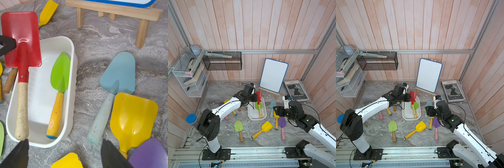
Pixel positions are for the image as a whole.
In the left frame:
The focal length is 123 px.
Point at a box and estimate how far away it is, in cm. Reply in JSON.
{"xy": [41, 105], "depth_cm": 35.0}
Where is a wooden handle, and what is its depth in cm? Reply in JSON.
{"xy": [22, 109], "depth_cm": 19.9}
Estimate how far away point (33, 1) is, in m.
0.578
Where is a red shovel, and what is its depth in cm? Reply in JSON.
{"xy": [21, 44], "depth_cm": 22.4}
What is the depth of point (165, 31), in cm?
28.1
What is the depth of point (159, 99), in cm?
24.2
